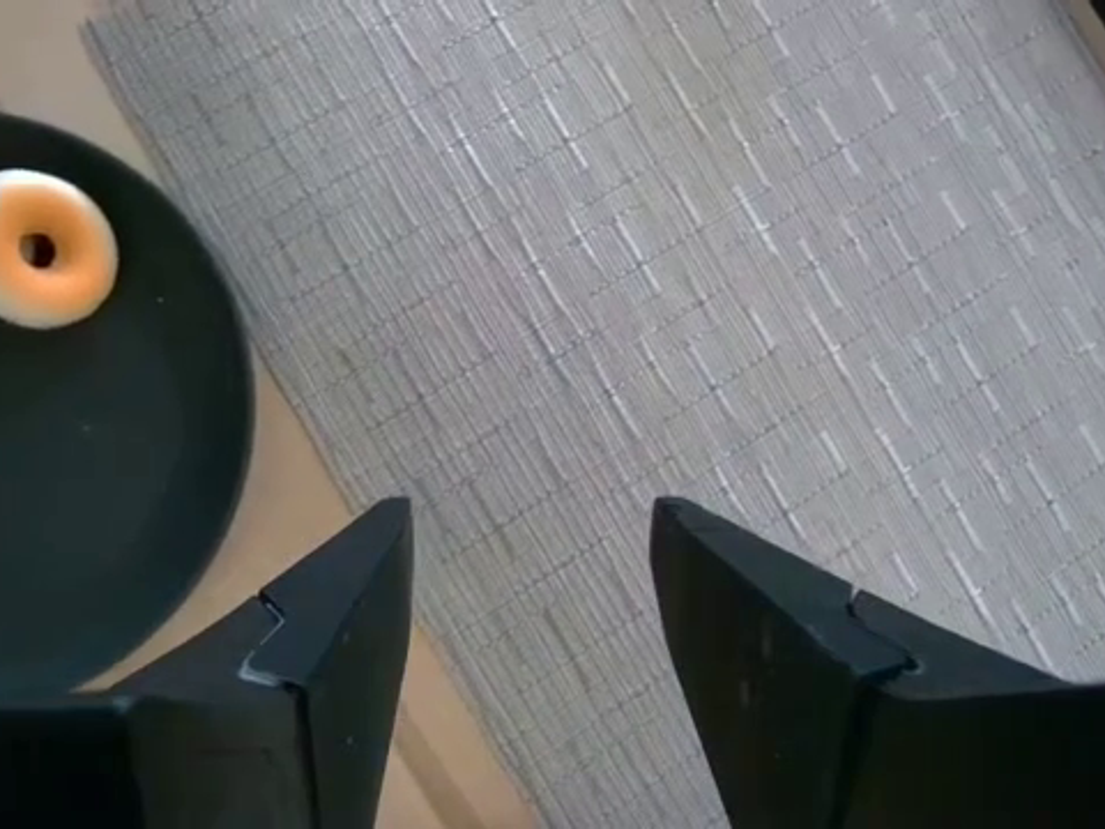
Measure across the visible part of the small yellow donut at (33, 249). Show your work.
True size: about 5.0 cm
Edge pixels: (32, 171), (32, 325)
Size in pixels = 325 - 171 = 154 px
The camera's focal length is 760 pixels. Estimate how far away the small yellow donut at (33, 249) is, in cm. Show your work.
Distance = focal length * true size / size in pixels = 760 * 5.0 / 154 = 24.7 cm
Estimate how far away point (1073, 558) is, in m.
0.300
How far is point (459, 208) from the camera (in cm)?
28.3
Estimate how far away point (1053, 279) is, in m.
0.305
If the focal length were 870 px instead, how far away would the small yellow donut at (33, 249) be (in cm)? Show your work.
Distance = focal length * true size / size in pixels = 870 * 5.0 / 154 = 28.2 cm
